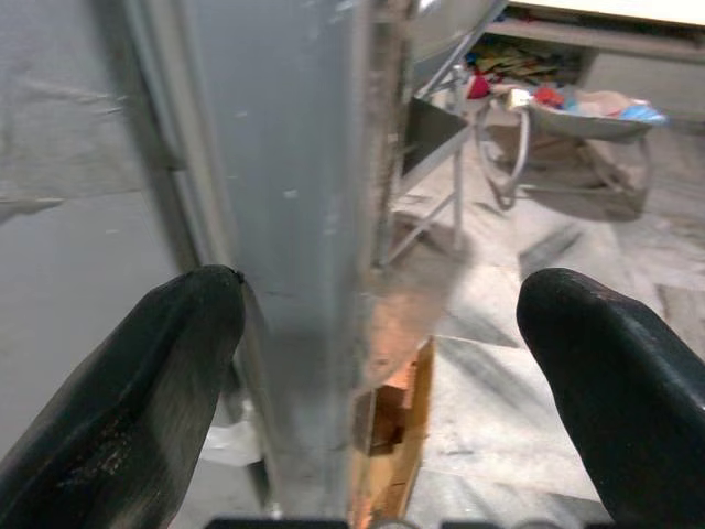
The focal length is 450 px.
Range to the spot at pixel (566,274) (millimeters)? 92 mm.
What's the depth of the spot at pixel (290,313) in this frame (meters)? 0.116 m.
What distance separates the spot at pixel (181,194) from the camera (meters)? 0.102 m.
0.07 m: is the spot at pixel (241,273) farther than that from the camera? Yes.
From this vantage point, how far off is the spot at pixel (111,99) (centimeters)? 7.8 cm.
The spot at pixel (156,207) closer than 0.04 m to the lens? No.
